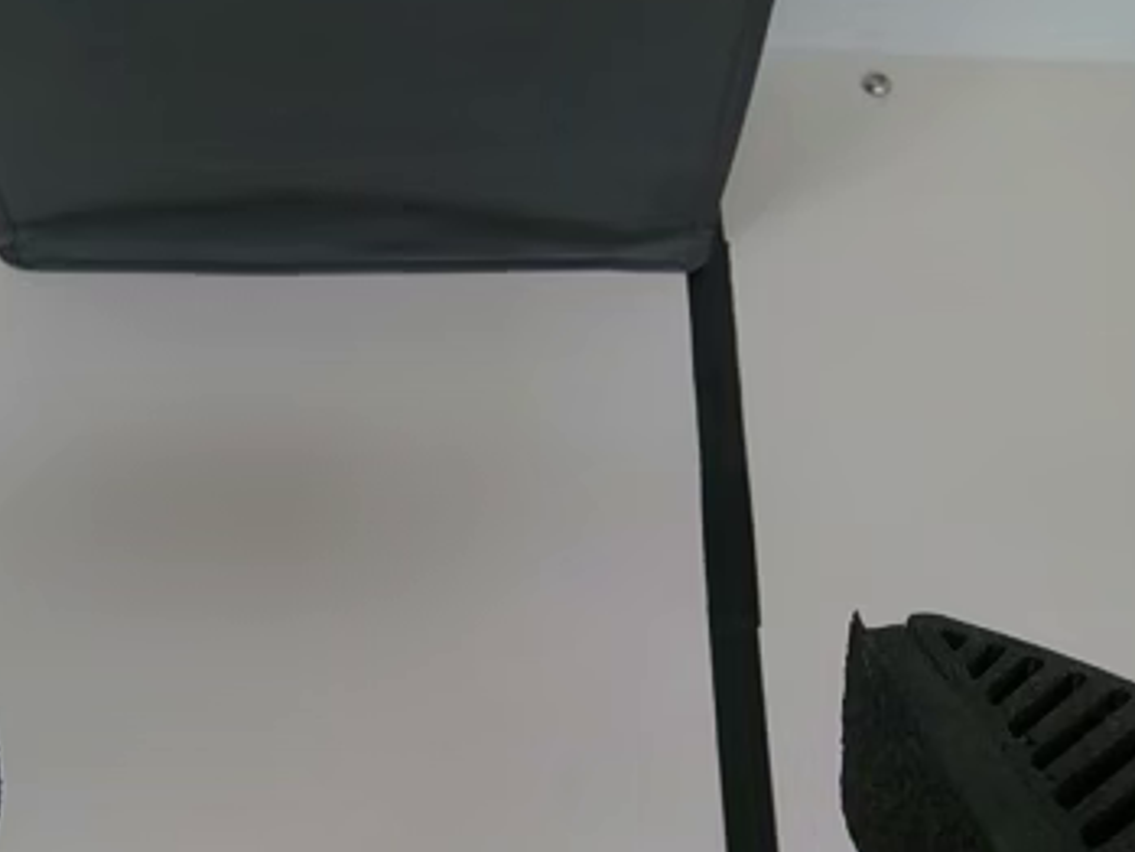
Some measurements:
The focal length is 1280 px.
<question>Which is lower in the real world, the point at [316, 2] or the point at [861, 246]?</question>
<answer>point at [861, 246]</answer>
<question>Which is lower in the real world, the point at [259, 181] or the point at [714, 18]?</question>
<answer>point at [259, 181]</answer>
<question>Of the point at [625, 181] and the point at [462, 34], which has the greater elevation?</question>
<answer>point at [462, 34]</answer>
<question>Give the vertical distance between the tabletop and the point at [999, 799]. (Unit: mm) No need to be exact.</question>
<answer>346</answer>
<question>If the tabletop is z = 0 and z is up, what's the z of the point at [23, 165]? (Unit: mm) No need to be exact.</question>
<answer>53</answer>
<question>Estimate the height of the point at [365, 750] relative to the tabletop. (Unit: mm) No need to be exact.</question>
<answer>0</answer>
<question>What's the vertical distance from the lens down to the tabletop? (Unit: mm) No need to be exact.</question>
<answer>430</answer>
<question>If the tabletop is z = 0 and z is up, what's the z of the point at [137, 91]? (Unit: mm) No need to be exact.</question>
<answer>96</answer>
